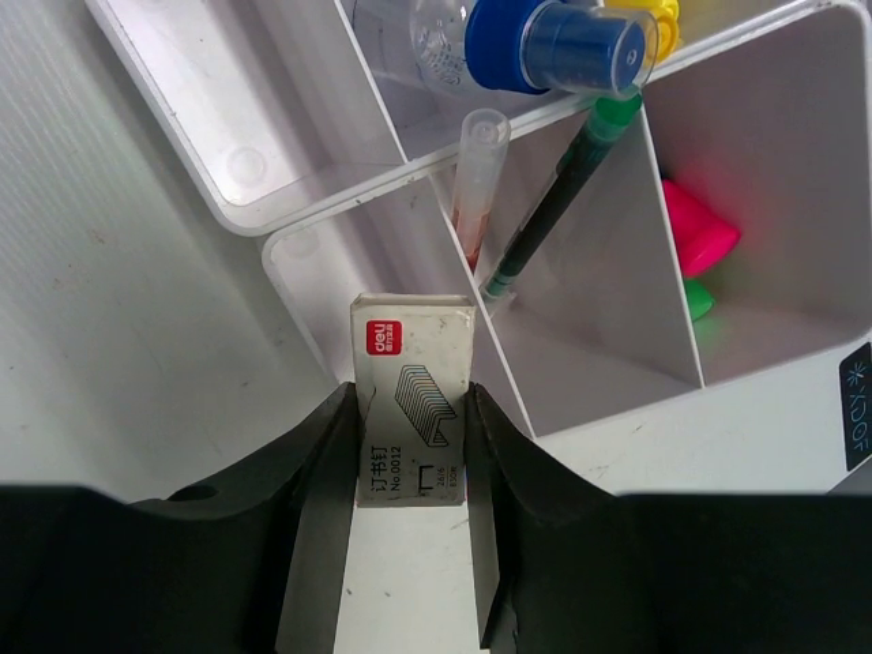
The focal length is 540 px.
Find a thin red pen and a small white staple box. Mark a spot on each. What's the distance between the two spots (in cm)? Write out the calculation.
Thin red pen: pixel (477, 177), depth ≈ 13.0 cm
Small white staple box: pixel (413, 395), depth ≈ 13.3 cm
Gap across the image ≈ 5.6 cm
Depth gap = 13.3 - 13.0 = 0.3 cm
Total distance = √(gap across the image² + depth gap²) = √(5.6² + 0.3²) = 5.6 cm
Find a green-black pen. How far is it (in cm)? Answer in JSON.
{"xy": [557, 198], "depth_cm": 15.4}
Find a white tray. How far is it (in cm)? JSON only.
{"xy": [232, 123], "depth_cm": 19.4}
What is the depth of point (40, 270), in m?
0.188
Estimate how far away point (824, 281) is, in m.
0.160
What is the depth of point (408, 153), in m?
0.139
